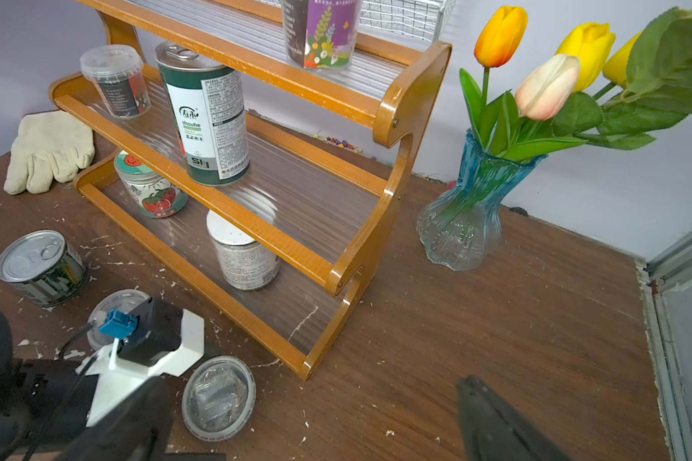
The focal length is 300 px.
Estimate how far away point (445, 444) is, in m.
0.33
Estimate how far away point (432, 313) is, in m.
0.43
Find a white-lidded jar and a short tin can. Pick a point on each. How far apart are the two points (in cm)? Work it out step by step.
White-lidded jar: pixel (110, 64), depth ≈ 37.5 cm
Short tin can: pixel (38, 263), depth ≈ 38.4 cm
Difference in the image plane ≈ 25.1 cm
Depth difference = 38.4 - 37.5 = 0.9 cm
Distance = √(difference in the image plane² + depth difference²) = √(25.1² + 0.9²) = 25.1 cm
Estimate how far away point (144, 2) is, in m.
0.31
